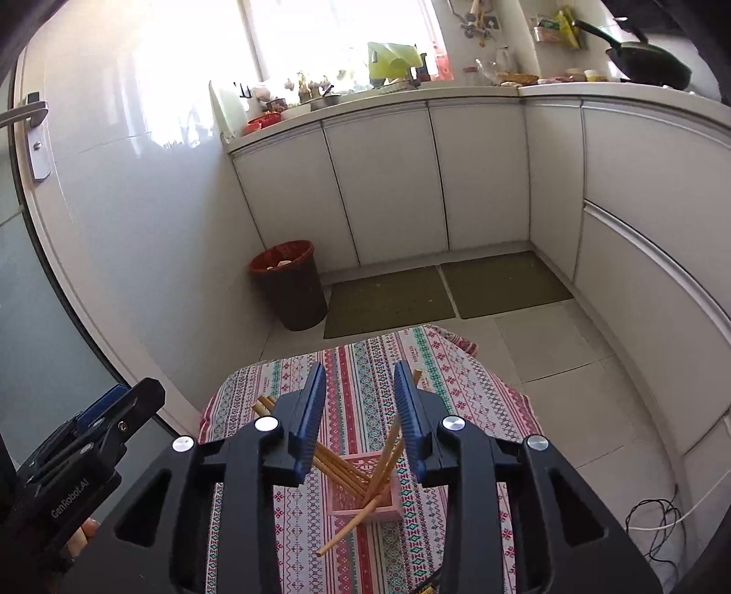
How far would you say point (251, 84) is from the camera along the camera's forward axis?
44.84 inches

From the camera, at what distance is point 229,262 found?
92.2 centimetres

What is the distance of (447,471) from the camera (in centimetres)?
6.5

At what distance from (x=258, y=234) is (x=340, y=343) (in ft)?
1.997

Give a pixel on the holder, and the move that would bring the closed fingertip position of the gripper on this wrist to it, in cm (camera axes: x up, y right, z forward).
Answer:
(366,491), offset (-19.5, 0.6, 15.7)

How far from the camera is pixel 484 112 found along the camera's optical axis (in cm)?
82.4

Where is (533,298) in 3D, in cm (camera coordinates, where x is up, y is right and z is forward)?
(1.5, 66.5, 94.0)

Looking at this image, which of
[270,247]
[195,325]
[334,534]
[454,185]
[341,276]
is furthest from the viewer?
[341,276]

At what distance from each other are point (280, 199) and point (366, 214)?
36.5 cm

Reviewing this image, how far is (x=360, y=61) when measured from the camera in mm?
1154

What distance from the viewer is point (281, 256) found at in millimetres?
1150

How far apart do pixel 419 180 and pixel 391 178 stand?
0.108m

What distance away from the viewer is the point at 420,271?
1285mm

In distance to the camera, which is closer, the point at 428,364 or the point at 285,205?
the point at 428,364

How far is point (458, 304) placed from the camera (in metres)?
1.030

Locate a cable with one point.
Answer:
(658, 521)

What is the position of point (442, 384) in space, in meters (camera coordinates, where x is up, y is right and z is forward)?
(-0.145, 0.143, 0.468)

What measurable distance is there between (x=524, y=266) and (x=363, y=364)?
96.2 cm

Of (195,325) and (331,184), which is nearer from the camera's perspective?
(195,325)
